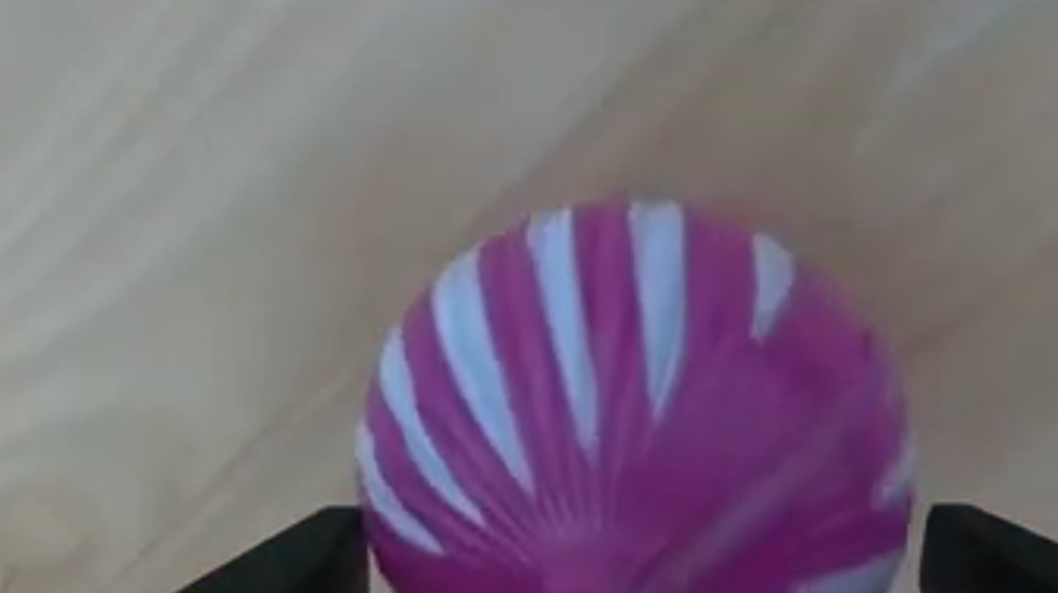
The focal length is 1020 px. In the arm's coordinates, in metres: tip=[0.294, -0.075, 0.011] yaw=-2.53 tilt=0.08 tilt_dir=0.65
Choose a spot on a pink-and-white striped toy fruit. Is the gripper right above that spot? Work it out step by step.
Pink-and-white striped toy fruit: pixel (635, 440)
Going straight down, the gripper lands at: (657, 559)
Offset right in the image ~ -0.003 m
Offset up in the image ~ 0.020 m
Image right, in the arm's axes = (cos(yaw), sin(yaw)) = (cos(-2.53), sin(-2.53)) = (-0.819, -0.574)
Image up, in the arm's axes = (-sin(yaw), cos(yaw)) = (0.574, -0.819)
Move = offset right * image right + offset up * image up = -0.003 * (-0.819, -0.574) + 0.020 * (0.574, -0.819) = (0.014, -0.015) m
Target = tip + move = (0.294, -0.075) + (0.014, -0.015) = (0.308, -0.090) m
Length of the move = sqrt(0.014**2 + (-0.015)**2) = 0.021 m
Lined up (within 0.02 m)? 0.021 >= 0.02, so no
